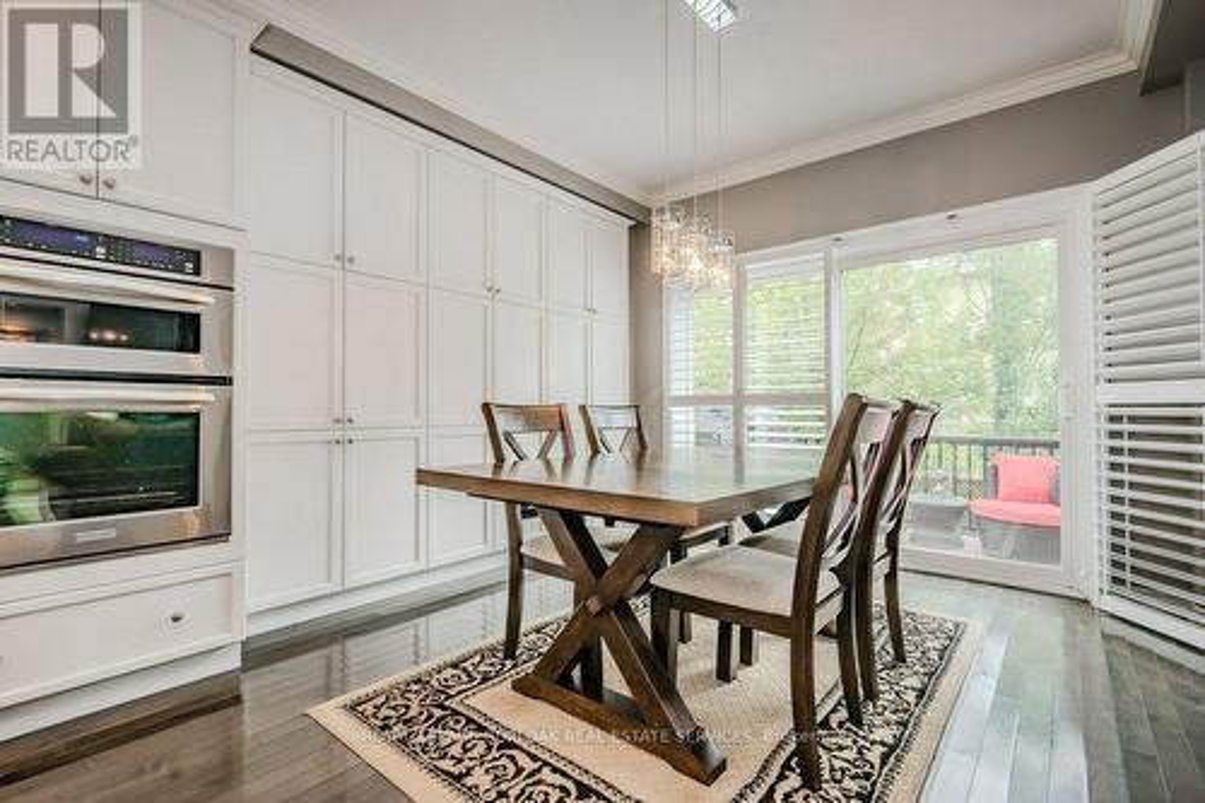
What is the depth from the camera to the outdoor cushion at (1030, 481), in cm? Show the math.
Edges: (994, 477), (1057, 477)
Real size parallel to the image plane ≈ 35.1 cm
Apparent size = 1057 - 994 = 63 px
Focal length ≈ 590 px
Distance = focal length * real size / apparent size = 590 * 35.1 / 63 = 328.7 cm
